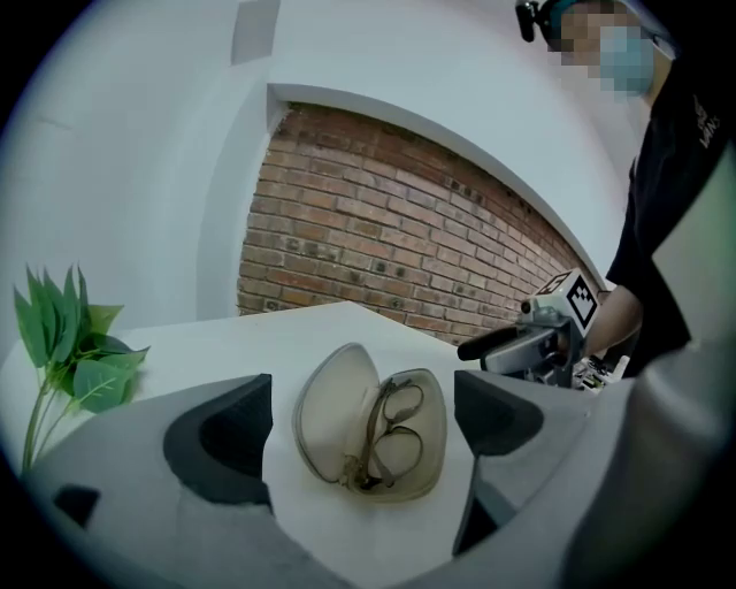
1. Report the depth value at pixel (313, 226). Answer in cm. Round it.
56
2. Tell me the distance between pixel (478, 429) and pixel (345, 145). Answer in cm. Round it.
76
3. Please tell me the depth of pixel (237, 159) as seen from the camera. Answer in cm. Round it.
37
